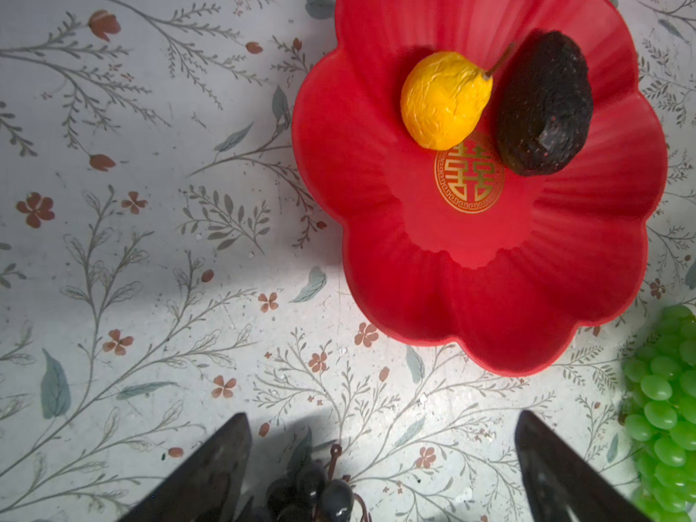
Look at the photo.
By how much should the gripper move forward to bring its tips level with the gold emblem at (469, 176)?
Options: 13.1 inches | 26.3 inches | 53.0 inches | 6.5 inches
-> 6.5 inches
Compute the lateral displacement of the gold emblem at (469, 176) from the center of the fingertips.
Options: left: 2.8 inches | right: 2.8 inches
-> right: 2.8 inches
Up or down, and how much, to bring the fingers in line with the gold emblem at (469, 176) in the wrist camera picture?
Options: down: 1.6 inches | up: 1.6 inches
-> up: 1.6 inches
